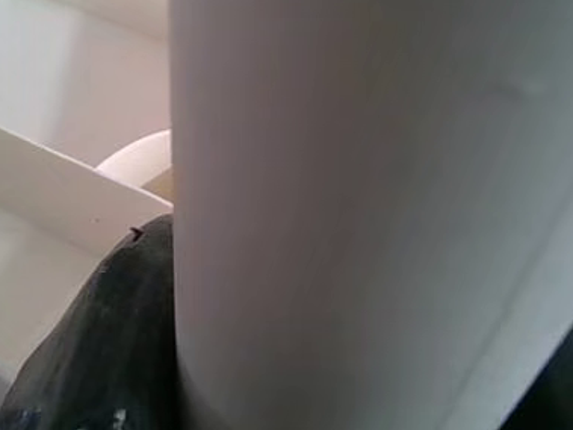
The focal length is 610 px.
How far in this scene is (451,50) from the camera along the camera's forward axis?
46 millimetres

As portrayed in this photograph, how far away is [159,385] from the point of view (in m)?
0.061

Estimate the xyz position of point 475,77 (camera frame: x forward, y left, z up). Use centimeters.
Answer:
(4.8, -1.5, 1.1)

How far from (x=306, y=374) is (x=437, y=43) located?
1.18 inches

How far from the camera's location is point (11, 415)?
2.29 inches

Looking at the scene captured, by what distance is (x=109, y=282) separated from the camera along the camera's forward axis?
0.067m

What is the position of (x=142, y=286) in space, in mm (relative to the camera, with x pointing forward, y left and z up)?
(66, 16, -8)

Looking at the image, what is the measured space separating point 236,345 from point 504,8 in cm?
3.6

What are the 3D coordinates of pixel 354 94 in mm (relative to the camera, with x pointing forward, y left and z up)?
(49, -5, 10)

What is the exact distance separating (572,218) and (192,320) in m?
0.036

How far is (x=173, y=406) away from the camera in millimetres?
64

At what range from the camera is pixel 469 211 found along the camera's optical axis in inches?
2.15

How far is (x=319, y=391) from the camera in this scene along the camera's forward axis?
0.055 metres

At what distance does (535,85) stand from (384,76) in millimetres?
12

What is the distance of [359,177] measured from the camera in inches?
2.10

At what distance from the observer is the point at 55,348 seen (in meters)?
0.062

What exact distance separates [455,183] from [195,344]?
1.12 inches
